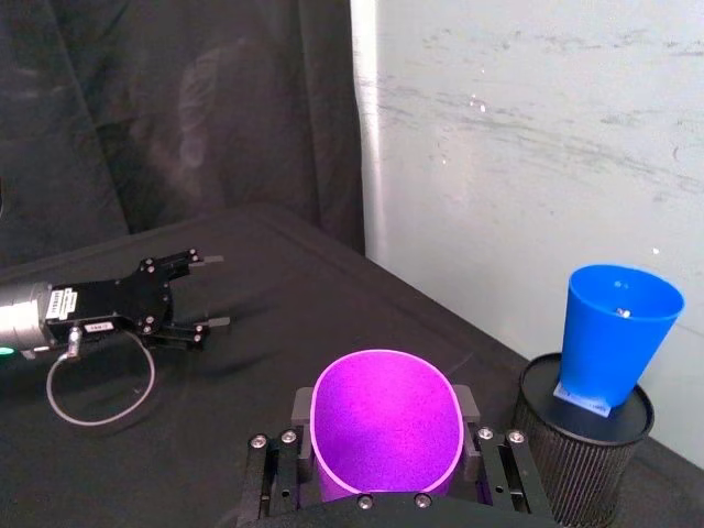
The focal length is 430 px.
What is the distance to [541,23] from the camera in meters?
0.605

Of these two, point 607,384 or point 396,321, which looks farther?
point 396,321

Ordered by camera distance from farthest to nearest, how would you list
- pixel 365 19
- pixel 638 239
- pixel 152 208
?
pixel 365 19 > pixel 152 208 > pixel 638 239

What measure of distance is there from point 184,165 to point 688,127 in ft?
2.535

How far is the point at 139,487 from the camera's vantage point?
355 millimetres

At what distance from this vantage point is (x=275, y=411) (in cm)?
42.0

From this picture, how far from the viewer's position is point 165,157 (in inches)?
31.15

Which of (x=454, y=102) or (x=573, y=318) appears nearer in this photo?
(x=573, y=318)

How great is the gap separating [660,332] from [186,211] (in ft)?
2.619

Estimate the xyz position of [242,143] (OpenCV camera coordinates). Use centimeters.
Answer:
(-20.8, -23.3, 83.0)

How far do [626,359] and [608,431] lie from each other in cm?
5.0

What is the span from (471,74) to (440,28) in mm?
107

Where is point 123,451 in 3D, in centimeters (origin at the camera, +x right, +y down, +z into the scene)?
(-20.4, 16.8, 38.5)

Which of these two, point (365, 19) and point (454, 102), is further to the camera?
point (365, 19)

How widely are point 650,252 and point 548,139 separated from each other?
216mm

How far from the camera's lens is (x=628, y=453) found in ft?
0.884

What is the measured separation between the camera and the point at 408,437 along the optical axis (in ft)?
0.549

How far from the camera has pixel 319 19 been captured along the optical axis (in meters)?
0.796

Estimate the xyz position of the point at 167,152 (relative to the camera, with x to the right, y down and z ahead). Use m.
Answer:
(-0.336, -0.206, 0.789)

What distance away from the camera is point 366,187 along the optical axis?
3.546ft

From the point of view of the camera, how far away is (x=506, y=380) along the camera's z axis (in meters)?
0.442

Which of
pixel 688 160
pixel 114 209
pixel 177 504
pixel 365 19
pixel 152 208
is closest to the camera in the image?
pixel 177 504

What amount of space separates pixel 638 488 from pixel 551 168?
46.6 cm
